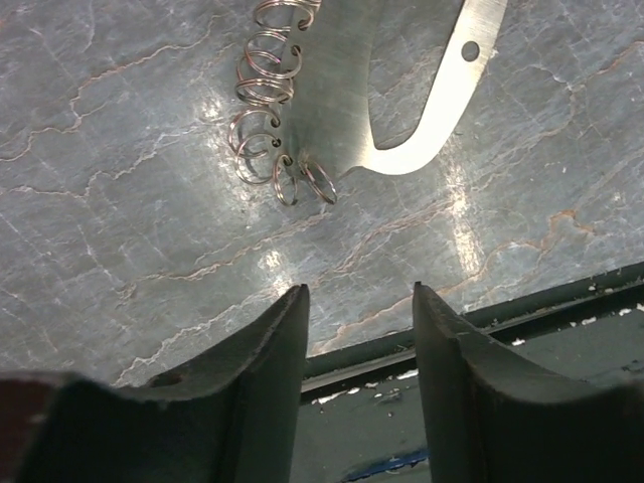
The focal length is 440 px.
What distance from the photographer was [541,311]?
0.750 feet

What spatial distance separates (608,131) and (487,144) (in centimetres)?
6.0

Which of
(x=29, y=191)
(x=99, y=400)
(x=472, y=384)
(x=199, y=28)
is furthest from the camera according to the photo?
(x=29, y=191)

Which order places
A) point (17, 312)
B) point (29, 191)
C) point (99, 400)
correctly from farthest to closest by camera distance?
1. point (17, 312)
2. point (29, 191)
3. point (99, 400)

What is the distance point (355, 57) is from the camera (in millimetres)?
183

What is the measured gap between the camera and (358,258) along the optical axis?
0.703 feet

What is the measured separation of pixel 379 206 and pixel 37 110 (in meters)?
0.150

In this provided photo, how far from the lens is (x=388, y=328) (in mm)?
229

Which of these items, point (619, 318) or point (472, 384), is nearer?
point (472, 384)

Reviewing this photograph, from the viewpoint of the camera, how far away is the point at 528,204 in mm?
206

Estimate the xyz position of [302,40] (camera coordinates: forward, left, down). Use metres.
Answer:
(0.180, 0.008, -0.083)

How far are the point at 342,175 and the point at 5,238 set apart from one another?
15.4 cm

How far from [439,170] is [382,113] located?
0.123 feet

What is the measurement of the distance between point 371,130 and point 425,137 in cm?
2.5

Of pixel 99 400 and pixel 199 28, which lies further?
pixel 199 28

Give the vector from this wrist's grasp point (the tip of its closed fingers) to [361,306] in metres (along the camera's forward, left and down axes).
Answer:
(0.075, -0.008, 0.014)

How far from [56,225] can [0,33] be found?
0.078 metres

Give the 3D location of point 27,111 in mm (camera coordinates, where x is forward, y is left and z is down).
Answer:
(190, 120, -54)

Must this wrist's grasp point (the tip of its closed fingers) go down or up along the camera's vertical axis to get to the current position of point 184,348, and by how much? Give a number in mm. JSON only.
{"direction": "down", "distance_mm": 36}

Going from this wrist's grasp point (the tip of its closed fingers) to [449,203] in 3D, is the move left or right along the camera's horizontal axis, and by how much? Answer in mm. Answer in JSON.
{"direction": "right", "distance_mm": 48}

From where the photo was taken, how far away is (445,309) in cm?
11.9

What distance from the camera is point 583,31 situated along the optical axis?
0.178 meters

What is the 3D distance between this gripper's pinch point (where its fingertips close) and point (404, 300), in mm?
81

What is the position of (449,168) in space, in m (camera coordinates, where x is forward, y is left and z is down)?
(0.199, -0.060, -0.034)

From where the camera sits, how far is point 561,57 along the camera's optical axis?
182mm

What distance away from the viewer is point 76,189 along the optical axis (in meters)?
0.201

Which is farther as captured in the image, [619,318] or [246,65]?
[619,318]
